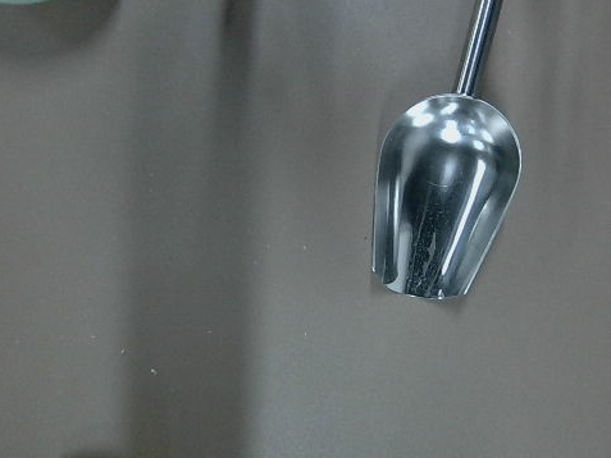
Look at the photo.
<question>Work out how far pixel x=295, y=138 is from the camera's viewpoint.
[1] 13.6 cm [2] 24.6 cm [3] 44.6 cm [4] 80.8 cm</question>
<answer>[3]</answer>
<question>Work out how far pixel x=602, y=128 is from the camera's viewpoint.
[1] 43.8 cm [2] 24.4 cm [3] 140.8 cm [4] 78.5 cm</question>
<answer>[1]</answer>
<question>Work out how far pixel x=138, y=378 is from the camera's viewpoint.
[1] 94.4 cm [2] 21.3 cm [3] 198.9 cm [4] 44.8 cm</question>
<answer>[4]</answer>
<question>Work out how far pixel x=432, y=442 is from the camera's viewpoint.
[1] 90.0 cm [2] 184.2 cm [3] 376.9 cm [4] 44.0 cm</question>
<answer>[4]</answer>
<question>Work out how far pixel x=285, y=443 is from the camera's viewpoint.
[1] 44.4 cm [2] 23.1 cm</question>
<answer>[1]</answer>
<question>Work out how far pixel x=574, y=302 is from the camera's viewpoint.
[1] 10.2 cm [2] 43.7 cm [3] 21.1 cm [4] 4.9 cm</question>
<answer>[2]</answer>
